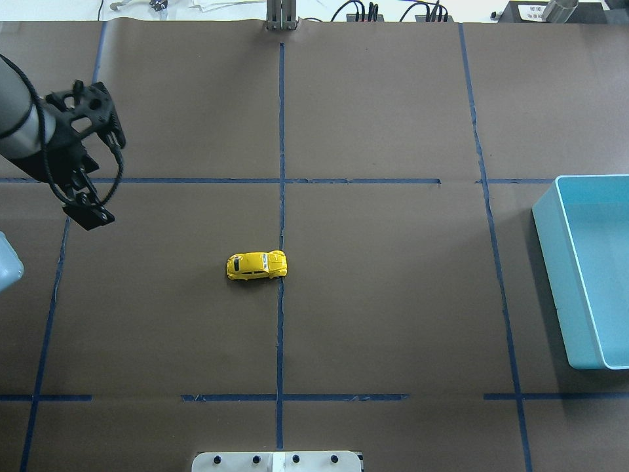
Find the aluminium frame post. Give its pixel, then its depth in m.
(281, 15), 0.990 m
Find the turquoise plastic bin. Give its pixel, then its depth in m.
(626, 256), 0.839 m
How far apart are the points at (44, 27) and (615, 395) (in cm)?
134.9
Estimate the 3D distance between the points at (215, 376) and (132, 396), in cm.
14.0
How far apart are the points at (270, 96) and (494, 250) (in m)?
0.544
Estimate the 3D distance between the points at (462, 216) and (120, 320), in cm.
65.5
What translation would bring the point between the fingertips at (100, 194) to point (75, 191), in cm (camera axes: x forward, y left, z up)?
-10.9, -1.4, -0.7
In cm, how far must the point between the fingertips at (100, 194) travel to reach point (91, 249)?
21.1
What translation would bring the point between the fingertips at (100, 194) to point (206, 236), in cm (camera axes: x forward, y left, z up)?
18.3, -12.2, -6.2
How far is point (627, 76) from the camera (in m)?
0.988
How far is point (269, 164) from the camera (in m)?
0.912
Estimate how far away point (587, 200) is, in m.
0.879
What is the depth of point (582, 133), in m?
0.941
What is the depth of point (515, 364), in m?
0.781
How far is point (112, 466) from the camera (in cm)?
71.6
